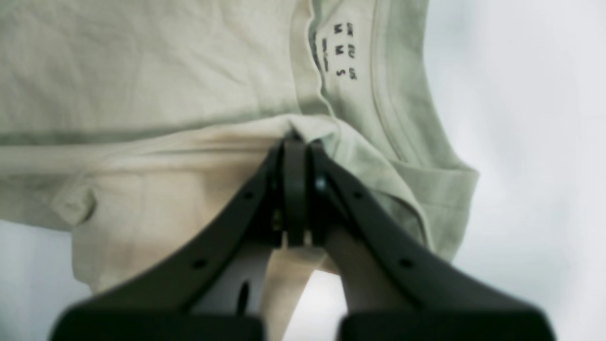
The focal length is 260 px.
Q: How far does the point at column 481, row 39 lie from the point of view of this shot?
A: 13 centimeters
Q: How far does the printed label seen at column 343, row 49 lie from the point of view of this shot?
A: 14 centimeters
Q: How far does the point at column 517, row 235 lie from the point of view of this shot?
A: 13 centimeters
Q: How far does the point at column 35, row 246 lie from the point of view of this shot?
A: 22 centimeters
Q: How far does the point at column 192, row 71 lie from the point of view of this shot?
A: 16 centimeters
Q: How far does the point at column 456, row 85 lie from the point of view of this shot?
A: 14 centimeters
